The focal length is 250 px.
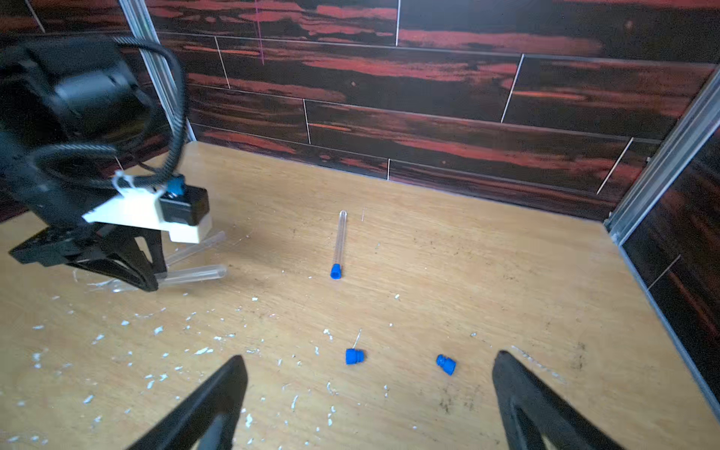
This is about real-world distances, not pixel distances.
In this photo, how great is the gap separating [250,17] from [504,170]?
0.641 meters

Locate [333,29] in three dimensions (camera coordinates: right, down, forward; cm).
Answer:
(-6.3, -36.7, 51.1)

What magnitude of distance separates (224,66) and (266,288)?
579 mm

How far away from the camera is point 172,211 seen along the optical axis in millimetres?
228

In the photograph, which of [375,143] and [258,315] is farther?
[375,143]

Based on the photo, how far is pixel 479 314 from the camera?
34.9cm

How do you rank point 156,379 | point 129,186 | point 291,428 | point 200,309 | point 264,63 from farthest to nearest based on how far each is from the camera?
point 264,63 > point 200,309 > point 156,379 > point 291,428 > point 129,186

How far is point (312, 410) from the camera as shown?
10.34 inches

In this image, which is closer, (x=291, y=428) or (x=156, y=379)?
(x=291, y=428)

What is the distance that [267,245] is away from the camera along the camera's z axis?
1.464 ft

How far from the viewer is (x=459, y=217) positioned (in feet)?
1.698

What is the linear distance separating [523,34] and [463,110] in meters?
0.138

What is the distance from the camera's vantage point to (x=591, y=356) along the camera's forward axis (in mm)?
308

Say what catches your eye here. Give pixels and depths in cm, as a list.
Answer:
- loose stopper (355, 356): 29.1 cm

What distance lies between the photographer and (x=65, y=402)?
0.873 ft

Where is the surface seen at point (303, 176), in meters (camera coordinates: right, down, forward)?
(-0.155, -0.111, 0.637)

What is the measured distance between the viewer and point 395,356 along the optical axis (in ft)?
1.001

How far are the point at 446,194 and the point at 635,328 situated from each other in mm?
356
